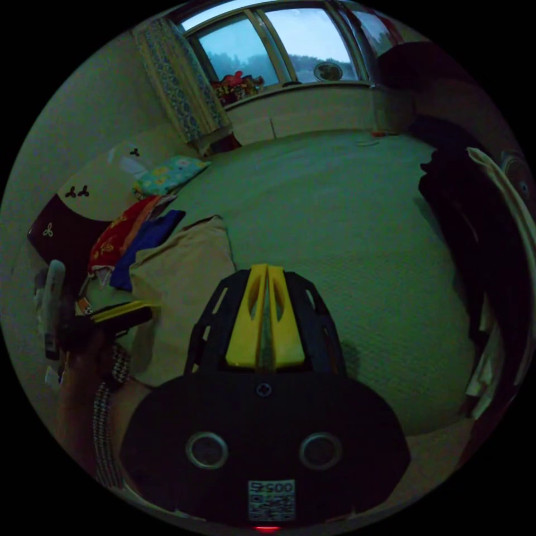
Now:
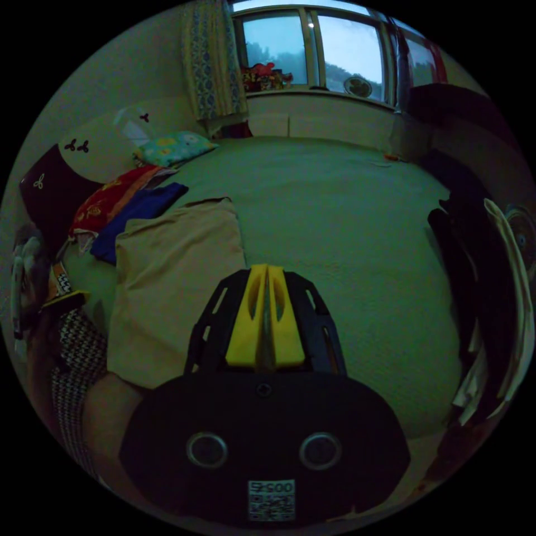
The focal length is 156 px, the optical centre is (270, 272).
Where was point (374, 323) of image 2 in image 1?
[362, 312]
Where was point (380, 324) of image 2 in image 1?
[369, 312]
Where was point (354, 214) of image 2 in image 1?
[338, 202]
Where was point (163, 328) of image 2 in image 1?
[174, 338]
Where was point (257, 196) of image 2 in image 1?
[245, 207]
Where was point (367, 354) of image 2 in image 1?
[355, 345]
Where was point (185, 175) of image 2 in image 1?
[183, 199]
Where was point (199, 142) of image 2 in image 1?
[191, 165]
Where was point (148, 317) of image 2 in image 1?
[162, 332]
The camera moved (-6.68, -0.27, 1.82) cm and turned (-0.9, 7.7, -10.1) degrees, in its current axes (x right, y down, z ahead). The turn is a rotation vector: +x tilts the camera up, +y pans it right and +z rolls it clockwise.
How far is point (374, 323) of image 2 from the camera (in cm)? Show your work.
In image 1: (362, 312)
Lens distortion: too large to triangulate
Depth ≈ 20.7 cm
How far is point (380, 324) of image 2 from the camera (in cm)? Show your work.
In image 1: (369, 312)
Lens distortion: too large to triangulate
Depth ≈ 20.5 cm
